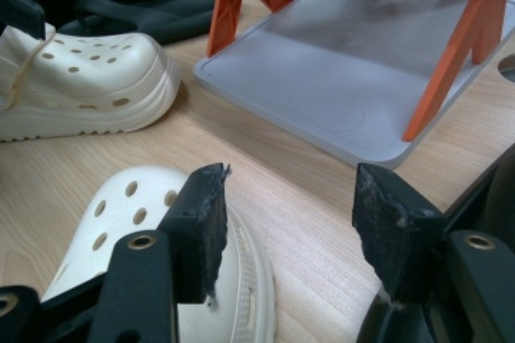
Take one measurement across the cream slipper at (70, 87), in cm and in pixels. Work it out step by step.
Real span ~ 9.4 cm
Edge pixels: (69, 37), (72, 134)
Span in pixels = sqrt((72 - 69)**2 + (134 - 37)**2) = 97 px
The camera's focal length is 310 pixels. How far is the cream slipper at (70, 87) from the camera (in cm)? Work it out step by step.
Depth = focal length * real span / span in pixels = 310 * 9.4 / 97 = 30.0 cm
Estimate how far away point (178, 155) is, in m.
0.27
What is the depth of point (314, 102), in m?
0.27
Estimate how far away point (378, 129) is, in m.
0.23
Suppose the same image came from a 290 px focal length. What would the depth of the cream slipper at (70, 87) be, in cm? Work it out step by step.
Depth = focal length * real span / span in pixels = 290 * 9.4 / 97 = 28.1 cm
